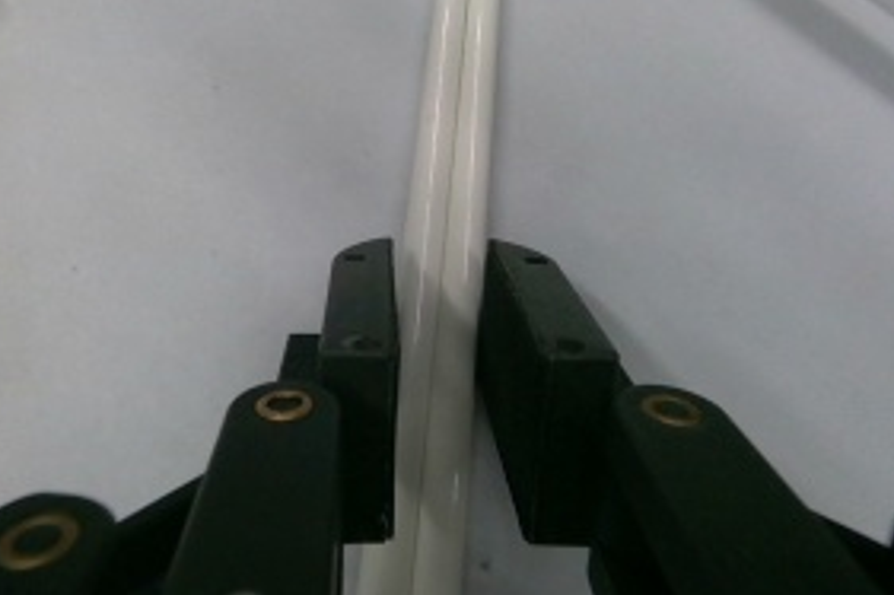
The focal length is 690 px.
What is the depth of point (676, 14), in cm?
13.0
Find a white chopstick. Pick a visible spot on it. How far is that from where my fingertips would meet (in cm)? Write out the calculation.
Where the fingertips would meet: pixel (423, 285), depth ≈ 11.2 cm
White chopstick: pixel (408, 593), depth ≈ 8.3 cm
Forward = object depth - fingertip depth = 8.3 - 11.2 = -2.9 cm
Right of the fingertips ≈ -0.4 cm
Down from the fingertips ≈ 3.5 cm
Distance = √(forward² + right² + down²) = √((-2.9)² + (-0.4)² + 3.5²) = 4.6 cm
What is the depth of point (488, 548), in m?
0.085
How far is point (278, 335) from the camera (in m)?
0.109
